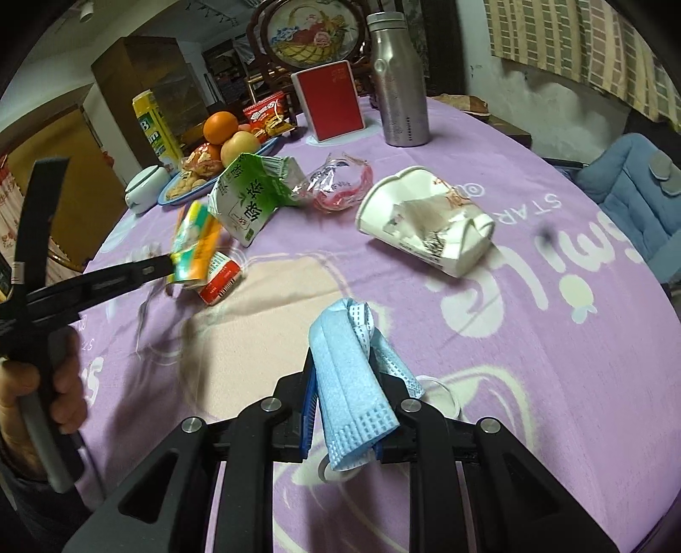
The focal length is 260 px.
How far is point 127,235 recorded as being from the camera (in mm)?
458

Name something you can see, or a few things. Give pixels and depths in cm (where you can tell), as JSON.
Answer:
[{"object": "folded blue face mask", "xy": [349, 374], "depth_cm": 8.5}, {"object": "crushed paper cup", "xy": [426, 226], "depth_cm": 17.4}, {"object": "steel bottle", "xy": [400, 81], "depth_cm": 25.8}, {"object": "crumpled clear red wrapper", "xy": [341, 185]}, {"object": "blue cushioned chair", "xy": [639, 196]}, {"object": "green carton", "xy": [250, 192], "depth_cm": 25.8}]

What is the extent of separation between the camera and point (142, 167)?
1.653 metres

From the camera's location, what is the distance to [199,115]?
237.4 centimetres

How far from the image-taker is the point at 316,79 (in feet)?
1.097

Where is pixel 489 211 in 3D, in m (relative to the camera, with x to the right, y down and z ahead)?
(0.139, -0.074, 0.210)

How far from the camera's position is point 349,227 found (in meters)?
0.239

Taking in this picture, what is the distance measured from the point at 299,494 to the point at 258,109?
0.619 m

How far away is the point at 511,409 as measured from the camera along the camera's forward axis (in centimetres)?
11.2

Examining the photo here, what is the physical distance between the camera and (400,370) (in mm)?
122

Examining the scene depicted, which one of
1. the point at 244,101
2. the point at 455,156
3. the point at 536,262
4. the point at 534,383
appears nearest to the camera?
the point at 534,383

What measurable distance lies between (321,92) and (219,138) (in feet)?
0.686

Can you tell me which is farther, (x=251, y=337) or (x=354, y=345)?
(x=251, y=337)

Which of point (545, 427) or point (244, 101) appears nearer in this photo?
point (545, 427)

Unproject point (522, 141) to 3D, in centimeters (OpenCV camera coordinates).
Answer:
(87.0, -71.5, 88.8)

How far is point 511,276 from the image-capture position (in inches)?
6.45

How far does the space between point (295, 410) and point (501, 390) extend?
0.379 feet

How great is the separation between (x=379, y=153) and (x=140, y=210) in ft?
1.910
